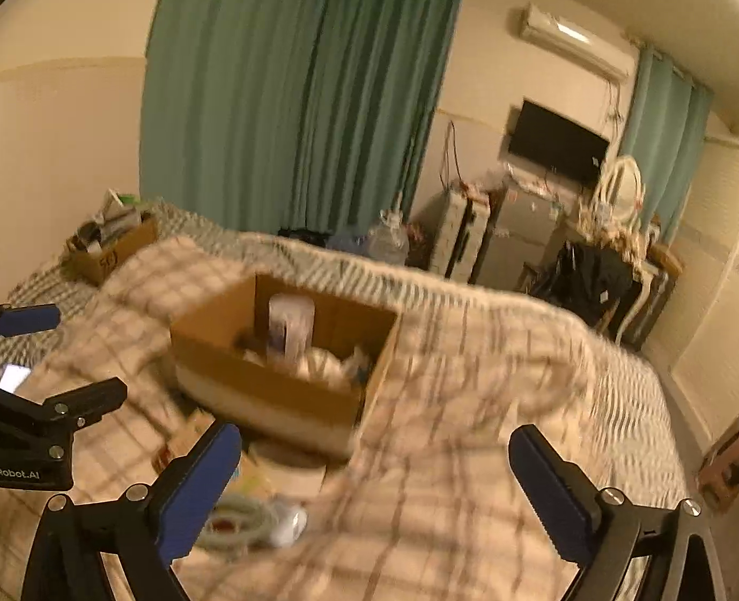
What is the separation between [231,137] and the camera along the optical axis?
1.408 m

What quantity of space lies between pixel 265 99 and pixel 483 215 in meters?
1.468

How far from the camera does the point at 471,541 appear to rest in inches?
7.51

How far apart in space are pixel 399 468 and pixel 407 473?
1.7 centimetres

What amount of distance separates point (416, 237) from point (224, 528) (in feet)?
6.777

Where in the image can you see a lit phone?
[14, 378]

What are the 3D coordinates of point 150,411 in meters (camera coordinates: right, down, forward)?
(-0.230, 0.110, 0.276)

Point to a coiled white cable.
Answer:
(253,521)

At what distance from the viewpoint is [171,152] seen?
1.021 m

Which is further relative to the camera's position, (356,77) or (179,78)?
(356,77)

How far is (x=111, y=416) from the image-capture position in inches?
9.75

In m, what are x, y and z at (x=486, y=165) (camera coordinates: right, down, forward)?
(0.821, -0.979, 2.127)

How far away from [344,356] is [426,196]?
82.84 inches

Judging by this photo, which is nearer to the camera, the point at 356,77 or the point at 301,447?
the point at 301,447

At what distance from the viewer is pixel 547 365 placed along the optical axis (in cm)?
40.3

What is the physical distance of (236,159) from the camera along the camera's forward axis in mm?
1531

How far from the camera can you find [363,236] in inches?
89.09

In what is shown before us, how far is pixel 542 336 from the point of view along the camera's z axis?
0.470m

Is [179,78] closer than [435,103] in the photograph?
Yes
